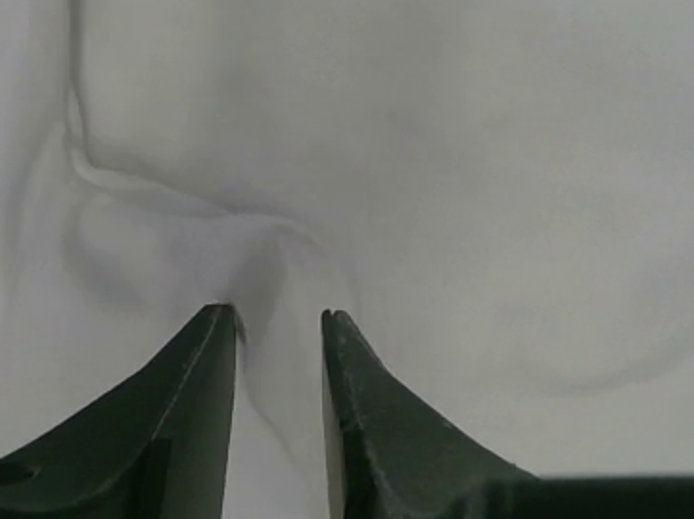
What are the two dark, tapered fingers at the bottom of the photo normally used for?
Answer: Gripping and picking things up
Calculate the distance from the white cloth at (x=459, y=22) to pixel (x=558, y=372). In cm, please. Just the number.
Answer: 10.4
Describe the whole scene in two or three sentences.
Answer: Pale, whitish fabric fills the view, with a raised fold and some soft creases on the left side. Two dark gripper fingers reach in from the bottom edge, with a gap between their tips. No other distinct objects can be seen.
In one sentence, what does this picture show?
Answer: It shows a close-up of a gripper's two dark fingers over pale, wrinkled fabric.
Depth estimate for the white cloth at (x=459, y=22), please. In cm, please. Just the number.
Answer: 16.7
